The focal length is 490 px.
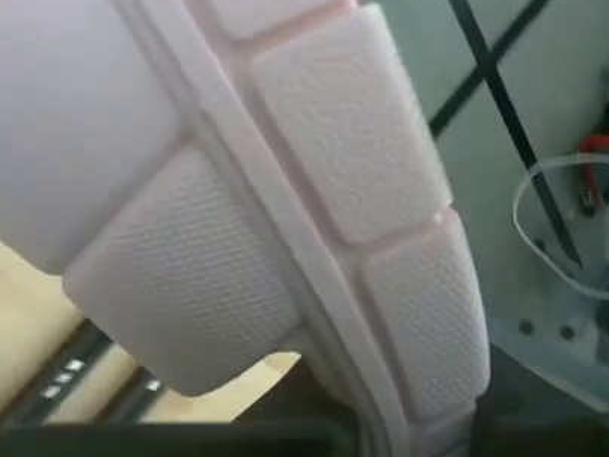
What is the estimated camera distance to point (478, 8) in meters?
1.60

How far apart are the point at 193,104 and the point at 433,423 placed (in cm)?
5.1

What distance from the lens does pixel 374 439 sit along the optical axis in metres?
0.07

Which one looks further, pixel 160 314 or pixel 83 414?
pixel 83 414

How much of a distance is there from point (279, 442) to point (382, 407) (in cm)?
3.2

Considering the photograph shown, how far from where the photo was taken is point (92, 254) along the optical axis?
0.06m

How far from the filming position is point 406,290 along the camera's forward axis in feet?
0.20

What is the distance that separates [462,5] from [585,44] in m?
0.78

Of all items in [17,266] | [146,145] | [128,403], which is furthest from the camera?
[128,403]

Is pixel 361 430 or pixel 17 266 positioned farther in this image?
pixel 17 266

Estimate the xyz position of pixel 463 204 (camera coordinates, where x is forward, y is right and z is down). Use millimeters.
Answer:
(1781, 592, -89)

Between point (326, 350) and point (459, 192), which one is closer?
point (326, 350)

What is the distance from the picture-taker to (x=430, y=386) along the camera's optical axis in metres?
0.06

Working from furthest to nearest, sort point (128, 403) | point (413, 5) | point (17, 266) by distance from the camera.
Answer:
point (413, 5)
point (128, 403)
point (17, 266)

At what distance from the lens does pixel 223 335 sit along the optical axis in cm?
6.5

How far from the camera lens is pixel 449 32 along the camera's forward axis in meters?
1.56

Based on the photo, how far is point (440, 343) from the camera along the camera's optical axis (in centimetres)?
6.2

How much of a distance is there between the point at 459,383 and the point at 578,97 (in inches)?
92.26

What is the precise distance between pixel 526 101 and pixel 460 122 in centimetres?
37.6

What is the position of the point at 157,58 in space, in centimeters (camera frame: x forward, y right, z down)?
(5.5, -1.6, -1.8)

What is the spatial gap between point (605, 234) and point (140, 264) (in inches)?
110.94

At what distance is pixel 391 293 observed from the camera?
0.198ft

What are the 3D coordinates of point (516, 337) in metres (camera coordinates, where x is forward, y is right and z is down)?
(1.952, 0.875, 0.449)
